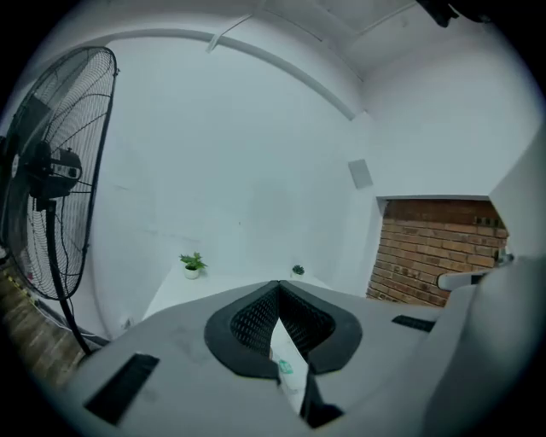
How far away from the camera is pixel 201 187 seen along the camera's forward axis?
47.6 centimetres

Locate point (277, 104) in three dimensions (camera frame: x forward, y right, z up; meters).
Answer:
(0.592, 0.012, 0.660)

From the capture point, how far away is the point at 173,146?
1.336 ft

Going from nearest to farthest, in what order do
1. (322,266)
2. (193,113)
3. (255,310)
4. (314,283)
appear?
(255,310) → (193,113) → (314,283) → (322,266)

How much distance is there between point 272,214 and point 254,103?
1.966 ft

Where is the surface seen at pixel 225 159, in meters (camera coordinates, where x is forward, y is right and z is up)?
(0.508, -0.217, 0.263)

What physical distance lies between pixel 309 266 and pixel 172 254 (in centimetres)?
70.8

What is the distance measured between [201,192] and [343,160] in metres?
0.942

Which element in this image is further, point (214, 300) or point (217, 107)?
point (217, 107)

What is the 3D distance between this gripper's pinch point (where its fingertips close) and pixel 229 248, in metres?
0.484

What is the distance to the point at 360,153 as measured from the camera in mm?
779

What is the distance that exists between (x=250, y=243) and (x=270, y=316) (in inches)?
19.90

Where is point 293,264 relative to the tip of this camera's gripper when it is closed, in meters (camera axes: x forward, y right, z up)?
(0.580, 0.093, -0.195)

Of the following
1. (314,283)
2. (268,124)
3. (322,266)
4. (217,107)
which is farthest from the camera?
(322,266)

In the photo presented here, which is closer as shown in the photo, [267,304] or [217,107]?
[267,304]

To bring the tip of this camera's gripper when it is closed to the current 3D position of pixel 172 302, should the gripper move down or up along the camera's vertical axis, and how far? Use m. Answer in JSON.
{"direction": "down", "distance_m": 0.178}

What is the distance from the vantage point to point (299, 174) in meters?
0.677

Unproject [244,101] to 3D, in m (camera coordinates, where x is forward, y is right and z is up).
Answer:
(0.512, -0.160, 0.609)

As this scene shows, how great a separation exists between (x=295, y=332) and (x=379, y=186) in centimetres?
108.1

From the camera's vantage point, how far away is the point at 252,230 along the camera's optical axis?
0.580 metres

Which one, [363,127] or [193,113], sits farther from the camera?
[363,127]

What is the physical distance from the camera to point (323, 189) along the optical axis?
0.759 m

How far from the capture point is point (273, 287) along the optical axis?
9.5 cm

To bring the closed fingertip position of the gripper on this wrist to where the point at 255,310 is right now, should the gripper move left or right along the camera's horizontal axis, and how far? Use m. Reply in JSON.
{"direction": "left", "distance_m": 0.021}

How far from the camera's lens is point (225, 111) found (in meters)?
0.482

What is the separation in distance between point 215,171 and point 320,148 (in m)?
0.641

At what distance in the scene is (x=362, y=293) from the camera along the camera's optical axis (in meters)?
0.806
